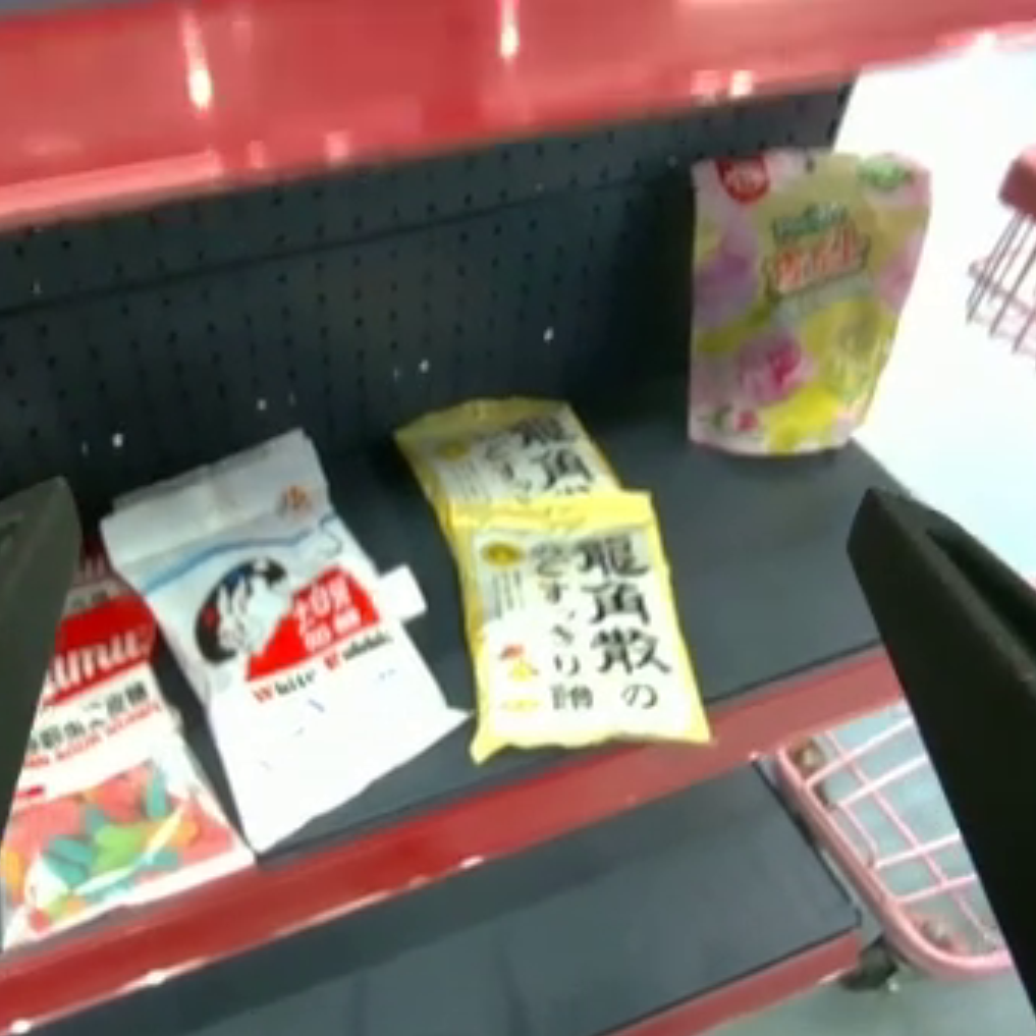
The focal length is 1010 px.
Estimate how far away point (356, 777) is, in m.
0.55
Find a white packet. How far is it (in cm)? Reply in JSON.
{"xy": [230, 545], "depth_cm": 60.7}
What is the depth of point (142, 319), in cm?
60.9
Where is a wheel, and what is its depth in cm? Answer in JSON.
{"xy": [875, 976], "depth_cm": 94.9}
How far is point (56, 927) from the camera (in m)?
0.50
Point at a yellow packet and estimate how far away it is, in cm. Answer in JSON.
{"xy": [585, 670], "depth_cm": 57.8}
